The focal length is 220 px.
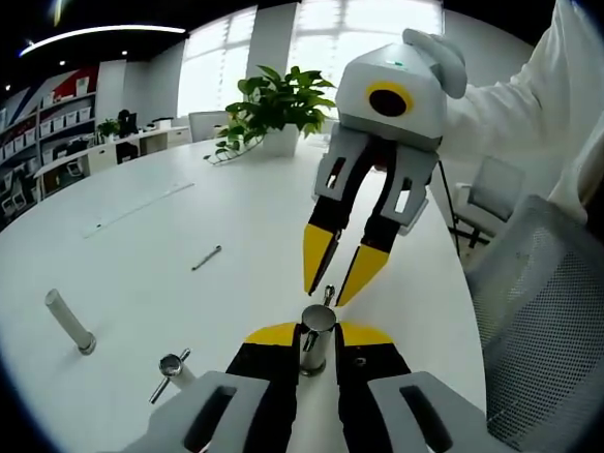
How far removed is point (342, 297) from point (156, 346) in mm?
163

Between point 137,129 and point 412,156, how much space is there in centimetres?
386.9

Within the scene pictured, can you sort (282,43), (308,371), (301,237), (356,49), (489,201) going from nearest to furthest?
(308,371) → (301,237) → (489,201) → (356,49) → (282,43)

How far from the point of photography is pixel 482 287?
219 millimetres

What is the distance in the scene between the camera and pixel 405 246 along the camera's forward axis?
12.26 inches

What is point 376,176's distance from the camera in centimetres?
68.6

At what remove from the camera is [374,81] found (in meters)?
0.10

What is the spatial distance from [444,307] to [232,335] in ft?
0.74

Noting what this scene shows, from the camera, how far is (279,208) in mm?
391

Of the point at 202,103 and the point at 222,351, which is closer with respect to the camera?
the point at 222,351

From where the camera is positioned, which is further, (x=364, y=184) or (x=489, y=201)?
(x=489, y=201)

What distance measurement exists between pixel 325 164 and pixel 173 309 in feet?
0.63

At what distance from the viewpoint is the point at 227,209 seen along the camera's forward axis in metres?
0.37

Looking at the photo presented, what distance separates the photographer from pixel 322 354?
128mm

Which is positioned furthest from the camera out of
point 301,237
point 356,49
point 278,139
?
point 356,49

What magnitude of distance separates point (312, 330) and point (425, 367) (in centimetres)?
12.1

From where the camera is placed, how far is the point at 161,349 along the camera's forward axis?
136mm

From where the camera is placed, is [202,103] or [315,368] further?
[202,103]

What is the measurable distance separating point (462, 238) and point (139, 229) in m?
2.50

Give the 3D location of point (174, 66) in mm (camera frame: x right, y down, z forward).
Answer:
(-2576, -3129, 2887)

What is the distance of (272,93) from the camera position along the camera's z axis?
2.240ft

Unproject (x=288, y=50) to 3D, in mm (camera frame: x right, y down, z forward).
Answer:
(-205, -2151, 2030)

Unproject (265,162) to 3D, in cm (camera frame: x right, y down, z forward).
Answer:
(-12.2, -20.9, 69.3)
